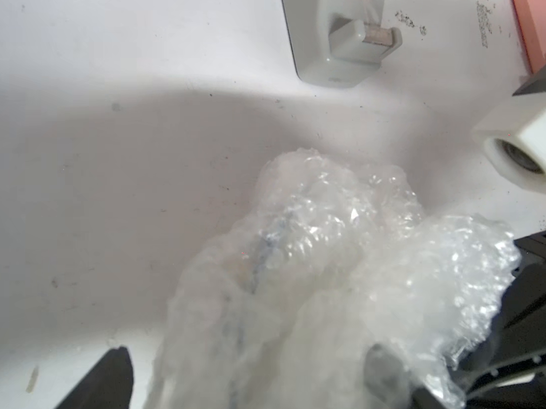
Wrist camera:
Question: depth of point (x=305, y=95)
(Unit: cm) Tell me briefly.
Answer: In camera coordinates, point (x=305, y=95) has a depth of 20 cm.

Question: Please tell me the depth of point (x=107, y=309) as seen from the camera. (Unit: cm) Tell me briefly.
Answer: Judging by eye, point (x=107, y=309) is 14 cm from the camera.

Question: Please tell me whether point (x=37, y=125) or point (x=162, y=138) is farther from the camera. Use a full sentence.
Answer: Of point (x=37, y=125) and point (x=162, y=138), the one with the larger depth is point (x=162, y=138).

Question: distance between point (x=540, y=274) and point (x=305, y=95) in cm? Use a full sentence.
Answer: Measured in 3D, the distance from point (x=540, y=274) to point (x=305, y=95) is 14 cm.

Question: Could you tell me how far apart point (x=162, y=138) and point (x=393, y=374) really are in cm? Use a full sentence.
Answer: Measured in 3D, the distance from point (x=162, y=138) to point (x=393, y=374) is 13 cm.

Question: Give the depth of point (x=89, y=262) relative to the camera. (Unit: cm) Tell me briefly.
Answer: The picture puts point (x=89, y=262) at a depth of 13 cm.

